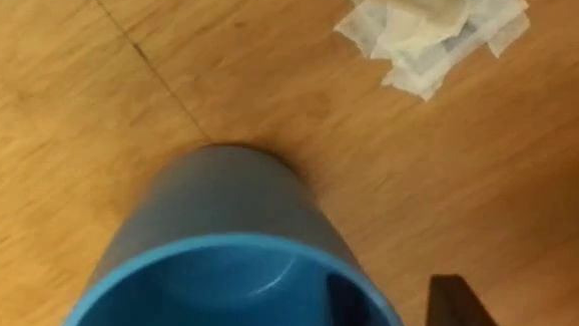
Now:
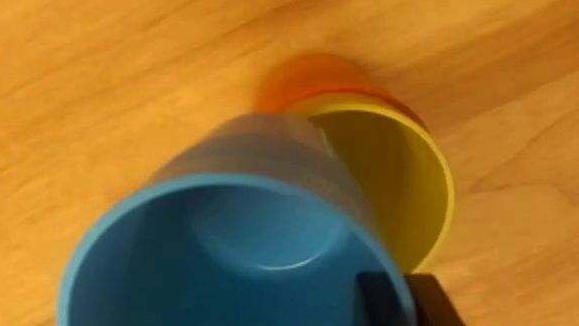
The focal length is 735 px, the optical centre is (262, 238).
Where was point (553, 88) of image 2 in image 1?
out of view
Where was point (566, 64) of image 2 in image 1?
out of view
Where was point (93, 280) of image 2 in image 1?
moved
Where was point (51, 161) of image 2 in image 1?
out of view
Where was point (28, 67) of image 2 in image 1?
out of view
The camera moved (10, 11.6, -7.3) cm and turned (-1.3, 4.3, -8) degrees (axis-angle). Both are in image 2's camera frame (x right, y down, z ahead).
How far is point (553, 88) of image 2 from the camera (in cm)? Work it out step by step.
Same point in image 1: out of view, so can't triangulate
Depth ≈ 34.5 cm
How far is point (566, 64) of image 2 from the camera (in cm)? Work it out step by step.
Same point in image 1: out of view, so can't triangulate
Depth ≈ 34.0 cm
